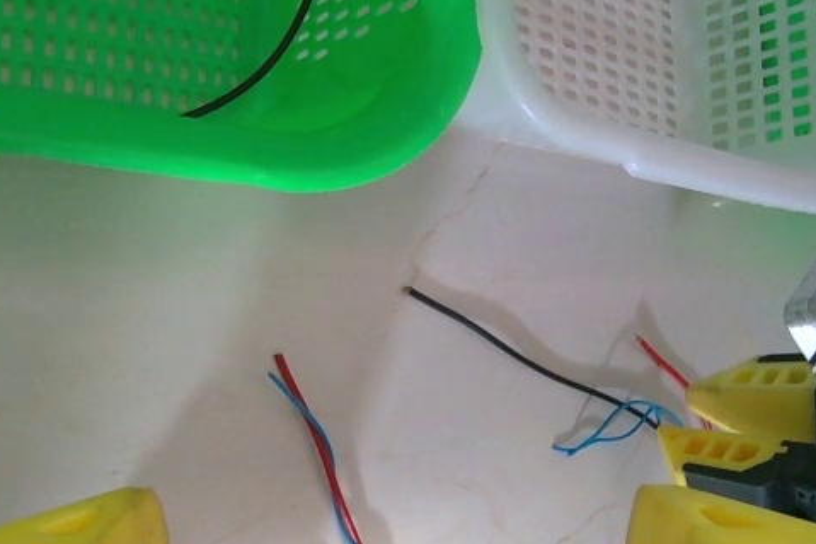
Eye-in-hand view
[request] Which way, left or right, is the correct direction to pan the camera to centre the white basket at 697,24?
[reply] right
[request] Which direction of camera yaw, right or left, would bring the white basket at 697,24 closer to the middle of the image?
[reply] right
